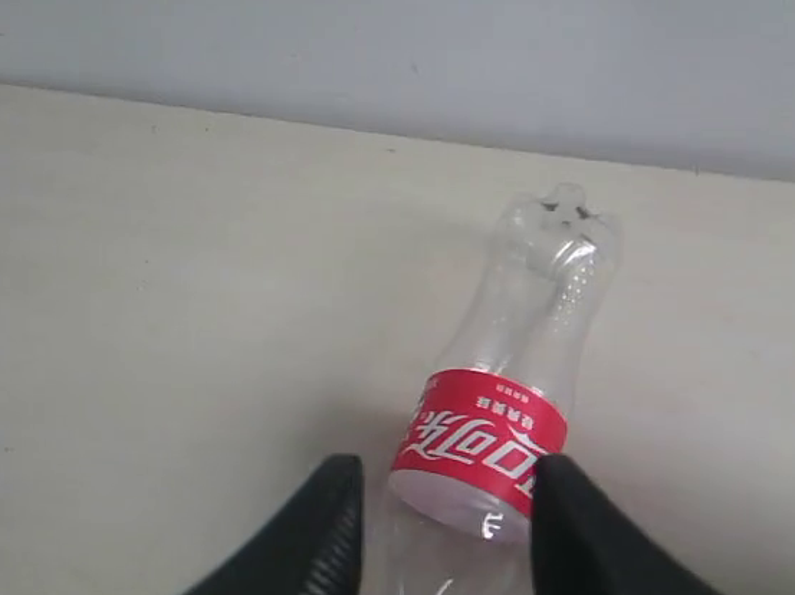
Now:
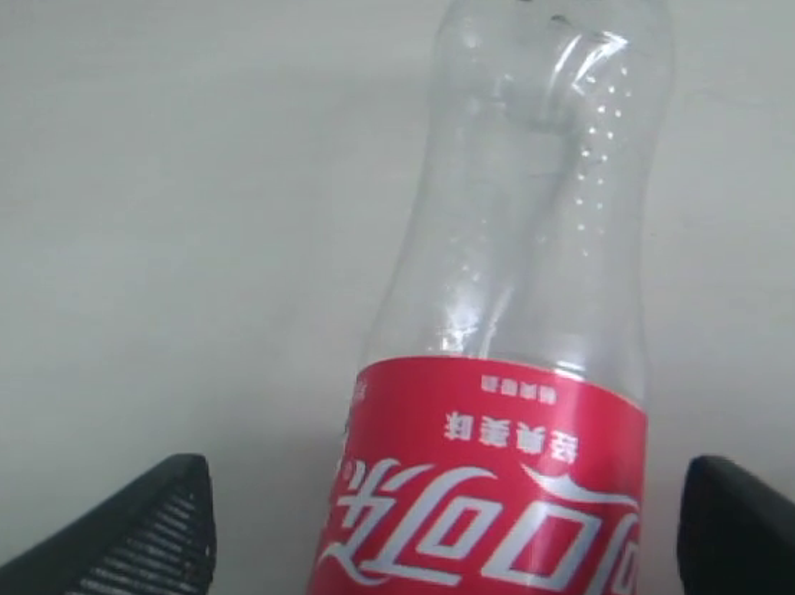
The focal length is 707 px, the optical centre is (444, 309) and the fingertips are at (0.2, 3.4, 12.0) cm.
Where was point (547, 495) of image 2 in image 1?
[516, 439]
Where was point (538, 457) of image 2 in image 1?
[515, 423]
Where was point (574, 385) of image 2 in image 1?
[537, 398]
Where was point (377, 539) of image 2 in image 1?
[437, 442]
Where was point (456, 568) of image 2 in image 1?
[472, 458]
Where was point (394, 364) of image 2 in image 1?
[454, 371]
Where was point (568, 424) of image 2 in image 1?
[531, 414]
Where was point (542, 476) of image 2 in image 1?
[515, 431]
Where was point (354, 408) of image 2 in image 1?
[428, 390]
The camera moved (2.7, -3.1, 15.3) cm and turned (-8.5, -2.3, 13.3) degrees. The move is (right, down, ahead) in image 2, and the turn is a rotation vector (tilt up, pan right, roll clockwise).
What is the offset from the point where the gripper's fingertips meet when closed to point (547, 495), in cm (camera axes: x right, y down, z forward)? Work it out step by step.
In image 1: (516, 439)
Lens distortion: small
With the camera's turn undone = (516, 439) rotated by (8.5, 2.3, -13.3) degrees = (559, 311)
Shift in y = 311 − 495 = -184 px
Pixels from centre = 311 − 309 = 2 px
Depth = (focal length × move down − pixels from centre × move ahead) ÷ shift = (707 × (-3.1) − 2 × 15.3) ÷ (-184) = (-2191.7 − 30.6) ÷ (-184) = -2222.3 ÷ (-184) = 12.1 cm
Right of the camera = (x − centre x) × depth ÷ focal length = (547 − 444) × 12.1 ÷ 707 = 1.8 cm
Down from the camera = (y − centre y) × depth ÷ focal length = (495 − 309) × 12.1 ÷ 707 = 3.2 cm
Offset = (right, down, depth) − fingertips = (1.8, 3.2, 12.1) − (0.2, 3.4, 12.0) = (1.6, -0.2, 0.1) cm
If I closed now, would that point be between the fingertips? yes
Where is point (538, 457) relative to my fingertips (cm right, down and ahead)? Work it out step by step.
In image 1: (515, 423)
Lens distortion: small
With the camera's turn undone = (515, 423) rotated by (8.5, 2.3, -13.3) degrees = (555, 296)
Shift in y = 296 − 457 = -161 px
Pixels from centre = 296 − 309 = -13 px
Depth = (focal length × move down − pixels from centre × move ahead) ÷ shift = (707 × (-3.1) − (-13) × 15.3) ÷ (-161) = (-2191.7 − (-198.9)) ÷ (-161) = -1992.8 ÷ (-161) = 12.4 cm
Right of the camera = (x − centre x) × depth ÷ focal length = (538 − 444) × 12.4 ÷ 707 = 1.6 cm
Down from the camera = (y − centre y) × depth ÷ focal length = (457 − 309) × 12.4 ÷ 707 = 2.6 cm
Offset = (right, down, depth) − fingertips = (1.6, 2.6, 12.4) − (0.2, 3.4, 12.0) = (1.4, -0.8, 0.4) cm
If I closed now, would that point be between the fingertips? maybe
